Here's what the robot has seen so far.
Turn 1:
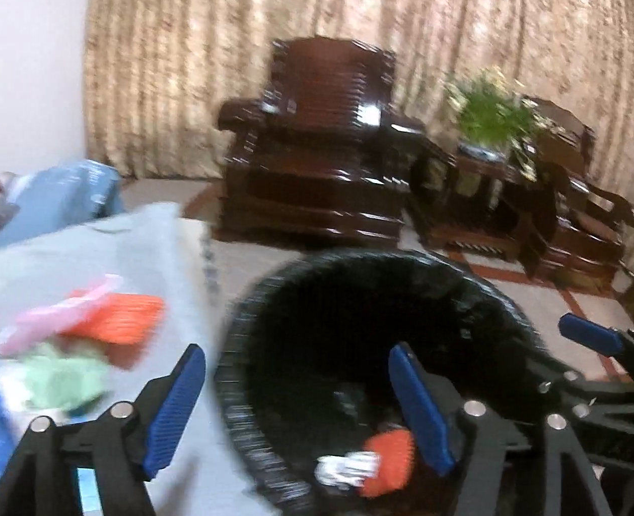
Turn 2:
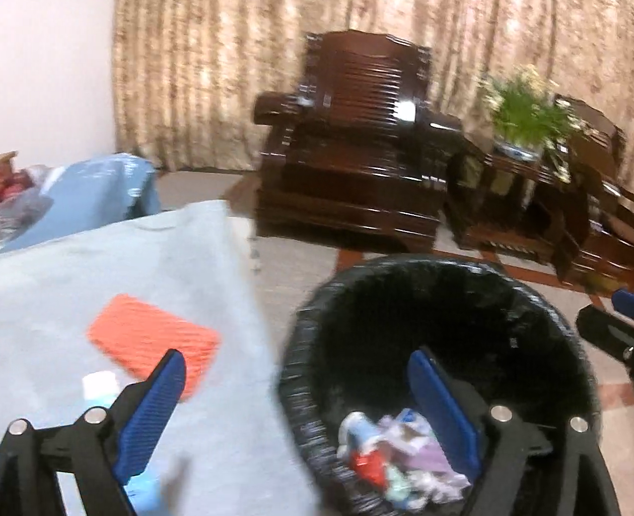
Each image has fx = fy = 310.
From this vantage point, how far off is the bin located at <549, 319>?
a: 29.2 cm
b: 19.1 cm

a

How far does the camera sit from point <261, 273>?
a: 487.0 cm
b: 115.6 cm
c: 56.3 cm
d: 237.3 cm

b

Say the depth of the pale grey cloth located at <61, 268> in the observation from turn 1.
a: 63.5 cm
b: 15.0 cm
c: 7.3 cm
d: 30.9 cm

d

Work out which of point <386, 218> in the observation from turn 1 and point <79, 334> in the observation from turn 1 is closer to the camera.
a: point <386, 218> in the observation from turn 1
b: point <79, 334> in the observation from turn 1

b

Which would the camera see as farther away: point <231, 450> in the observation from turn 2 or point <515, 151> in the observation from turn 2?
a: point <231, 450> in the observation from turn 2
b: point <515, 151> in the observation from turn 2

b

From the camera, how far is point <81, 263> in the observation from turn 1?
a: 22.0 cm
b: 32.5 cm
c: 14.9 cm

b

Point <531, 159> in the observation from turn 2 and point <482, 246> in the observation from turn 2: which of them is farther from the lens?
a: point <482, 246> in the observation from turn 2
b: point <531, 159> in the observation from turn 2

a

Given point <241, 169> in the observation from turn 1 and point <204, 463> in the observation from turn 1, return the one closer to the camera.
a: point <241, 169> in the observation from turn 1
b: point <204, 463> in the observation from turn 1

b

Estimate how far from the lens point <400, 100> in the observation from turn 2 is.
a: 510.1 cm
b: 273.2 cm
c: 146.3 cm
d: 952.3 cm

c

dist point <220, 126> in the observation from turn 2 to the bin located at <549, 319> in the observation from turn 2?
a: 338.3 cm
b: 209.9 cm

b

